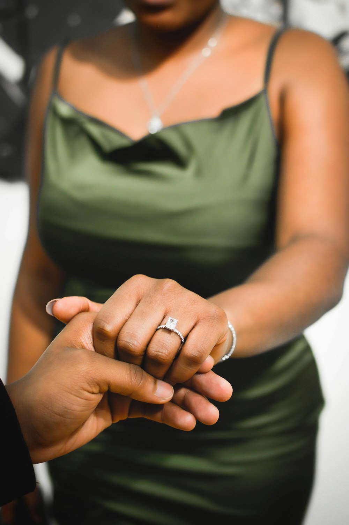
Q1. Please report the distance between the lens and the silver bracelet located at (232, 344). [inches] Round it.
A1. 23 inches.

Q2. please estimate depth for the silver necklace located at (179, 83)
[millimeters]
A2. 759 millimeters.

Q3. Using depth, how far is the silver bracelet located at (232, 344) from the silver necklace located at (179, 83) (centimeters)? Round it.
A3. 32 centimeters.

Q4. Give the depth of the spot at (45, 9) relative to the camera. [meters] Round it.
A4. 0.87 meters.

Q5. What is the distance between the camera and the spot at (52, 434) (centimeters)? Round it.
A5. 55 centimeters.

